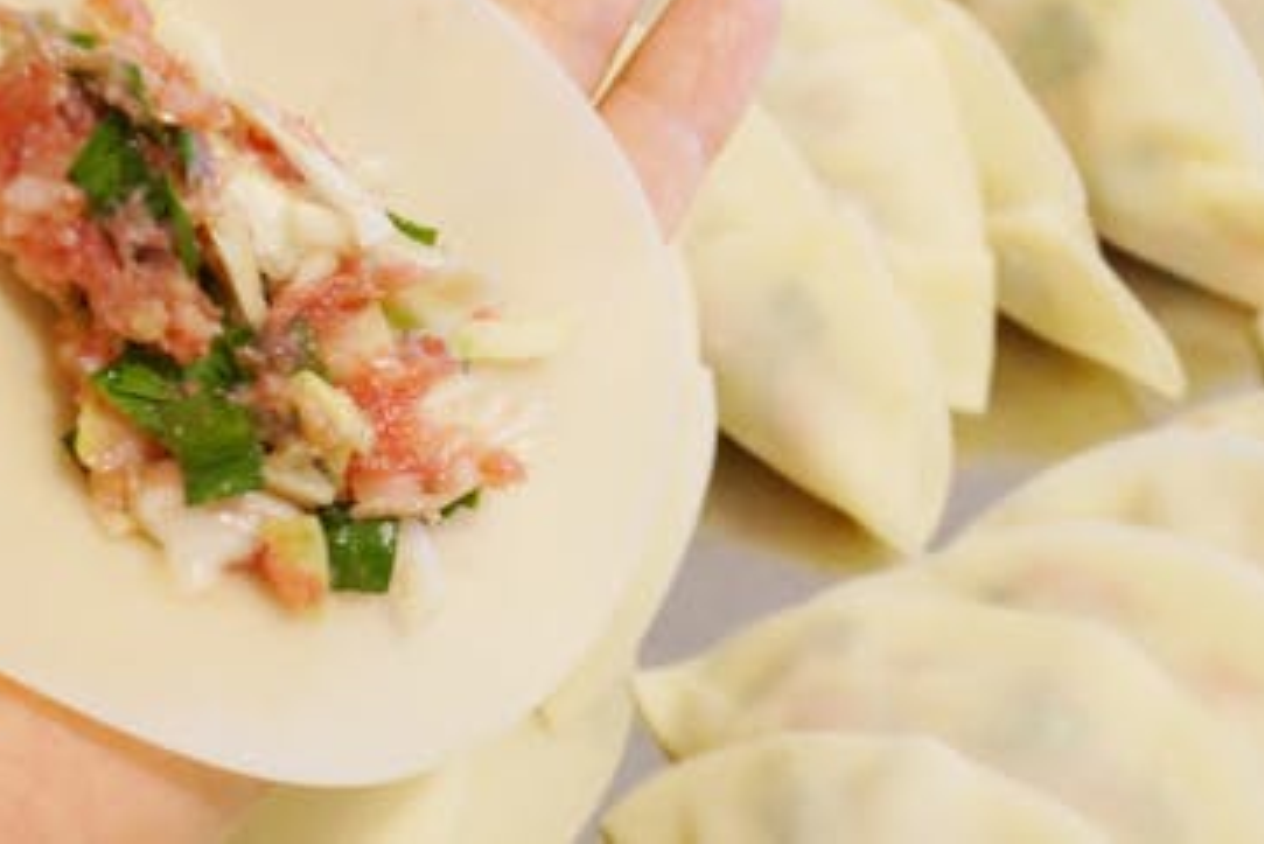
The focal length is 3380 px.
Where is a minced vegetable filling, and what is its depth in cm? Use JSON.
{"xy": [236, 313], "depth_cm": 32.6}
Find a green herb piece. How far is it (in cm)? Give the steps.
Pixel: (187, 422)
Endpoints: (117, 358), (260, 485)
Size in the image = √((260 − 117)² + (485 − 358)²) = 191 px
Real size ≈ 1.8 cm
Distance = focal length × real size ÷ size in the image = 3380 × 1.8 ÷ 191 = 31.9 cm
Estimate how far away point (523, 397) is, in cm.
34.1
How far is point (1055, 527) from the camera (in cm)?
38.7
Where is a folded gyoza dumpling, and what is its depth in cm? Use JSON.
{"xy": [999, 152], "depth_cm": 43.0}
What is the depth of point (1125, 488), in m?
0.400
